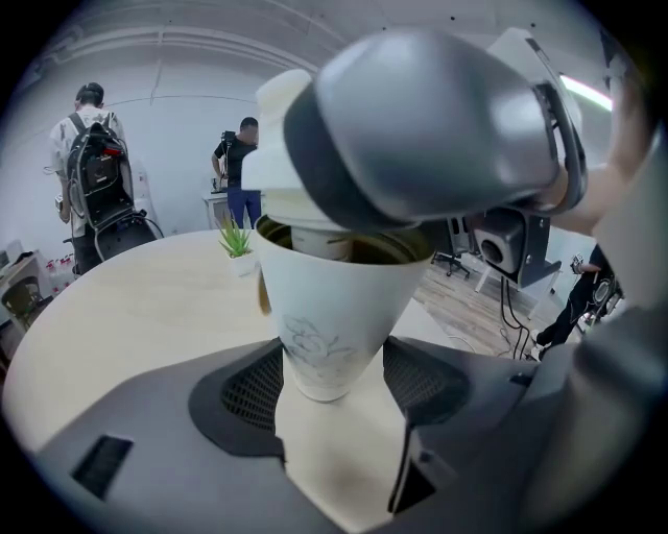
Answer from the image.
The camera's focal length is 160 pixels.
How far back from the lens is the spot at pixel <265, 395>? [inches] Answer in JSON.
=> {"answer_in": 2.5}
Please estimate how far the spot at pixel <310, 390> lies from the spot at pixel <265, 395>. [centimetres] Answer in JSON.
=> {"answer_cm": 6.5}
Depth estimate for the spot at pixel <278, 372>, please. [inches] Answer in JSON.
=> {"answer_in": 3.1}
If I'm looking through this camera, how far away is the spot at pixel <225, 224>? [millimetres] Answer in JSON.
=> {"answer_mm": 248}
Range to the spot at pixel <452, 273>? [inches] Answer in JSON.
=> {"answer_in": 85.8}
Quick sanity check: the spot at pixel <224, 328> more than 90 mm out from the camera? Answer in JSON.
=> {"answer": true}
